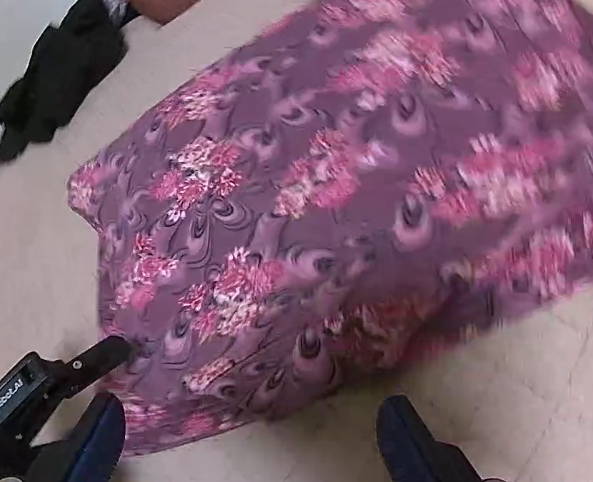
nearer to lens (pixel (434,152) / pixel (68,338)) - Pixel (434,152)
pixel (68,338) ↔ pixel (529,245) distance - 394 mm
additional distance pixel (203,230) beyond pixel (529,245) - 106 mm
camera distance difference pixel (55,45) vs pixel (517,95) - 344 mm
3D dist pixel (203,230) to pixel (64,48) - 478 mm
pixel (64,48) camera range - 551 mm
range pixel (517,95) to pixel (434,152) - 59 mm
